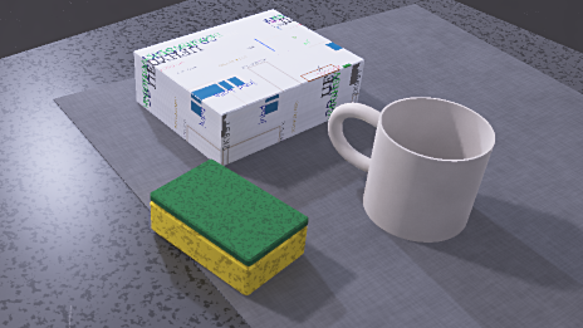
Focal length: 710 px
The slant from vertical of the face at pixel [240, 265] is 1 deg.
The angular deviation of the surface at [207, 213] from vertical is 90 deg.
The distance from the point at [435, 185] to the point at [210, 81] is 18.4 centimetres.
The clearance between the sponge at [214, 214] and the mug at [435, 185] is 6.0 centimetres.
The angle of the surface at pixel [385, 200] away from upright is 0 deg.
